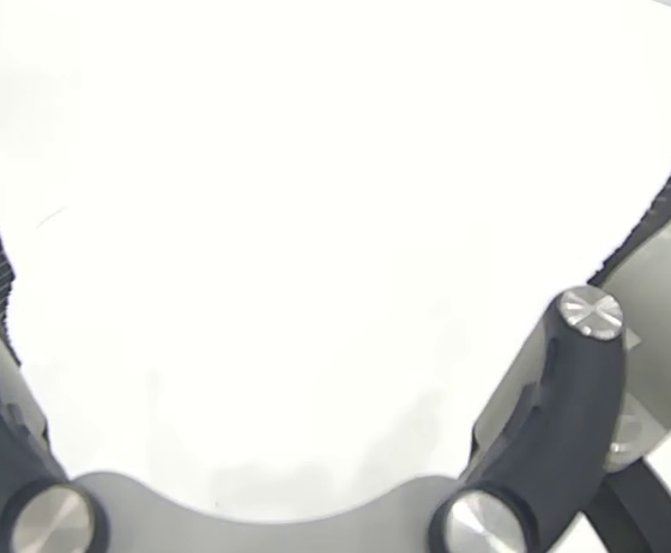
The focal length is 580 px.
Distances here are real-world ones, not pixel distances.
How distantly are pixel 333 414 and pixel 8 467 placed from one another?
234mm

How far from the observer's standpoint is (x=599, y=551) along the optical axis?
300 millimetres

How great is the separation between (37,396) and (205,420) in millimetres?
81

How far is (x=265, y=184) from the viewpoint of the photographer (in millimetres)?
319

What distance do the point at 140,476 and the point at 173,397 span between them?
3.6 cm

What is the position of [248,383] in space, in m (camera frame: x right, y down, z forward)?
(-0.044, 0.051, 0.297)

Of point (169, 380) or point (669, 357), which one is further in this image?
point (169, 380)

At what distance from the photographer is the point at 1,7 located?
0.32 meters

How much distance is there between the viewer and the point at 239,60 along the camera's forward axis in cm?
33.3

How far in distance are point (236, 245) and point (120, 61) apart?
13.6 centimetres

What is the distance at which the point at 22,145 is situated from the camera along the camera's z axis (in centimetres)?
30.5

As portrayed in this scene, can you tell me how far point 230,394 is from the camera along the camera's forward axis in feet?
0.97

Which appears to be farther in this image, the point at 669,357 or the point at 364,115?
the point at 364,115

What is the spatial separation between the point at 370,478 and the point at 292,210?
0.448ft

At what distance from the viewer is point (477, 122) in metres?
0.34

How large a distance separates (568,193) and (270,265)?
0.585 feet

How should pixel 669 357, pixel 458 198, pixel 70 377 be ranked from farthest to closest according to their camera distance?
1. pixel 458 198
2. pixel 70 377
3. pixel 669 357

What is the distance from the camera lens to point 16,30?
31.8 cm

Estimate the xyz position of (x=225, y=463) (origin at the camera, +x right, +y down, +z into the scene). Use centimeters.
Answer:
(-5.3, 8.5, 29.0)

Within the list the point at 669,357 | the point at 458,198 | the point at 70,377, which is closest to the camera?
the point at 669,357

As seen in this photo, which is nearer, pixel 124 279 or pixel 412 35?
pixel 124 279

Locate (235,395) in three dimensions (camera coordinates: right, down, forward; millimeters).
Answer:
(-50, 56, 296)

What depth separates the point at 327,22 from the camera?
1.138 ft
